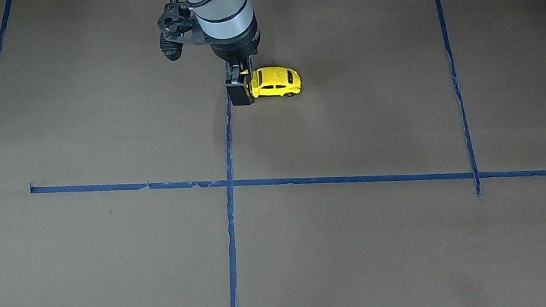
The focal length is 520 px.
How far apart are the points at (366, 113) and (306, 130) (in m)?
0.107
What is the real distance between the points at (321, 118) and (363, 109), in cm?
7.6
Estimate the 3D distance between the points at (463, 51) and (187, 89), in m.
0.505
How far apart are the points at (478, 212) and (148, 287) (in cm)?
52.2
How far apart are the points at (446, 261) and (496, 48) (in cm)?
41.2
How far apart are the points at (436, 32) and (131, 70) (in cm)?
55.6
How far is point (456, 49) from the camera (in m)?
0.959
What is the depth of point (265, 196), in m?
0.826
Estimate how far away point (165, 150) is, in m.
0.850
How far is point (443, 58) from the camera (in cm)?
94.6
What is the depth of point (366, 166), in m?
0.852
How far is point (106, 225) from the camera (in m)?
0.801
